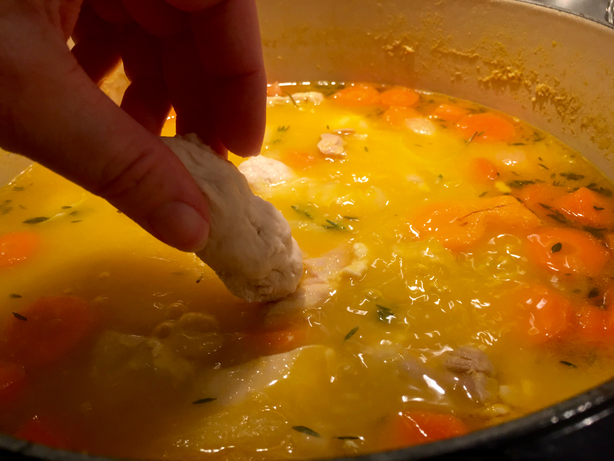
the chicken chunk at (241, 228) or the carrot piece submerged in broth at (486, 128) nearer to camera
chicken chunk
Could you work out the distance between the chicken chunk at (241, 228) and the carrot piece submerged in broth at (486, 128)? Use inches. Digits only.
6.8
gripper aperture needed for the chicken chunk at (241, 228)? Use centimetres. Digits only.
2.8
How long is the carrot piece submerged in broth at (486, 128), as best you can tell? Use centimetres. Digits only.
2.9
